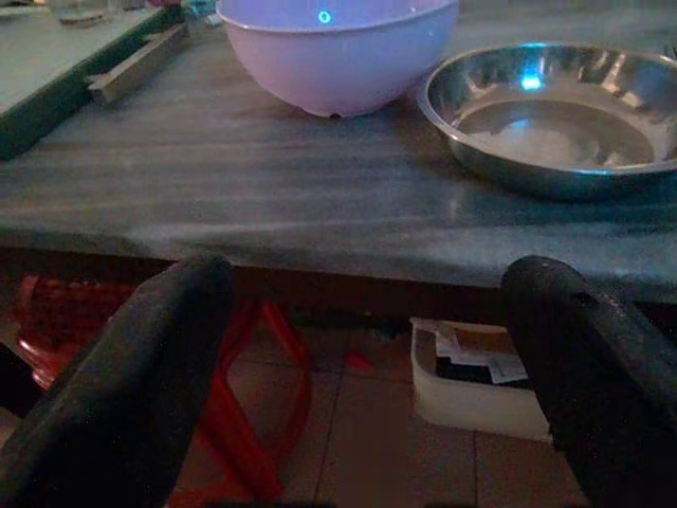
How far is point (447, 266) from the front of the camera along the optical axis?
18.8cm

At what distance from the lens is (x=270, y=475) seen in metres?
0.69

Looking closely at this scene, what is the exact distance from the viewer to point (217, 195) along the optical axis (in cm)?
22.6

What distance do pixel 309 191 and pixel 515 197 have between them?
0.10 m

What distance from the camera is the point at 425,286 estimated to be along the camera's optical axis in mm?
197

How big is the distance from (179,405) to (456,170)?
0.625ft

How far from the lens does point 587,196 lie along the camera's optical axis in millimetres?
194

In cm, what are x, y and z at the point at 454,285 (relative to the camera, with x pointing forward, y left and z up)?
(19.4, -4.9, -1.5)

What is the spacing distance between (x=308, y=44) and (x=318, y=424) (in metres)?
0.76

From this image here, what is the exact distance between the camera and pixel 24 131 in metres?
0.27

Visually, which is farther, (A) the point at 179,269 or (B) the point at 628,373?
(A) the point at 179,269

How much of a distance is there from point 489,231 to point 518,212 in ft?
0.07

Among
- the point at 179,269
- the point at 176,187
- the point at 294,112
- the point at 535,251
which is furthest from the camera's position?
the point at 294,112

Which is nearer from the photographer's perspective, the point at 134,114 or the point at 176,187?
the point at 176,187

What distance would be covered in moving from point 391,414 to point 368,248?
0.73 meters

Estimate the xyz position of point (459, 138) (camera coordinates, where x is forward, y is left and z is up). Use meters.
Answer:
(0.200, -0.053, 0.053)

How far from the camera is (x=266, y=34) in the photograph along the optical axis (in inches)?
8.53

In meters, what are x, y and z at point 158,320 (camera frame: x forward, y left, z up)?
(0.068, 0.030, -0.011)

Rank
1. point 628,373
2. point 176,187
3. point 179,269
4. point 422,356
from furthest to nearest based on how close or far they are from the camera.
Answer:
point 422,356 > point 176,187 > point 179,269 > point 628,373

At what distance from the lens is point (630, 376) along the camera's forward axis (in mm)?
62

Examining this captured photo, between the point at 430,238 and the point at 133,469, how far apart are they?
6.06 inches

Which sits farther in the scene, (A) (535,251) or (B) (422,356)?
(B) (422,356)

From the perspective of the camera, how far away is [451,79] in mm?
249
